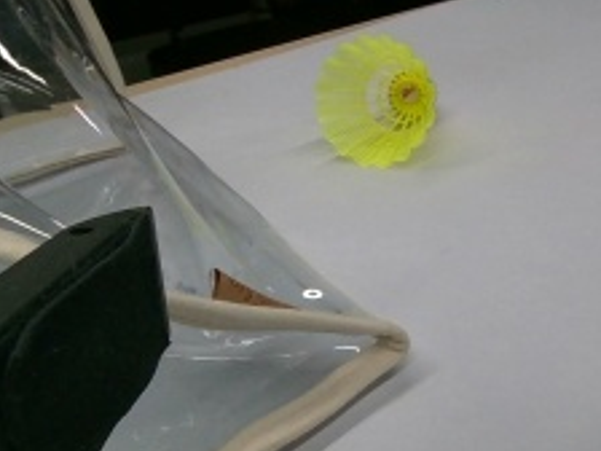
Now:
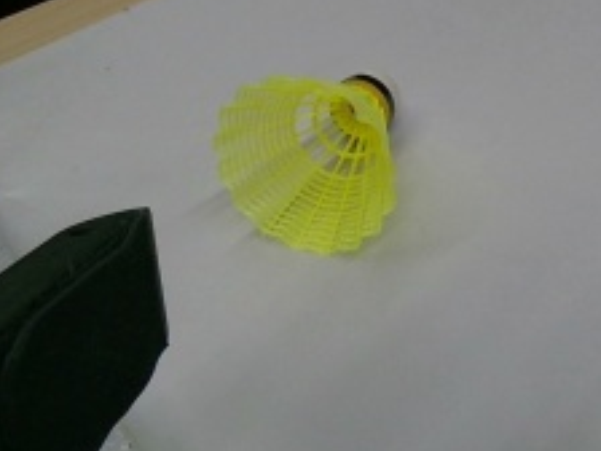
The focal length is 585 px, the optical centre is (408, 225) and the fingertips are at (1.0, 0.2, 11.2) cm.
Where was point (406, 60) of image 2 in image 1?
[446, 82]
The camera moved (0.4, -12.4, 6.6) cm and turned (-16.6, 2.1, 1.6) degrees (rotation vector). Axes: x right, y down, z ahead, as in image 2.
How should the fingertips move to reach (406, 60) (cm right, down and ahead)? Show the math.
Same point in image 1: (446, 82)
Lens distortion: small
Corrected for the turn = (446, 82) rotated by (16.6, -2.1, -1.6) degrees = (421, -118)
Parallax in y = -118 - 60 = -178 px
Pixels from centre = -118 - 225 = -343 px
Depth = (focal length * move down - pixels from centre * move ahead) / parallax = (585 * (-12.4) - (-343) * 6.6) / (-178) = (-7254 - (-2263.8)) / (-178) = -4990.2 / (-178) = 28.0 cm
Right of the camera = (x - centre x) * depth / focal length = (406 - 408) * 28.0 / 585 = -0.1 cm
Down from the camera = (y - centre y) * depth / focal length = (60 - 225) * 28.0 / 585 = -7.9 cm
From the fingertips = (right, down, depth) - fingertips = (-0.1, -7.9, 28.0) - (1.0, 0.2, 11.2) = (-1.1, -8.1, 16.8) cm
Between the fingers? no
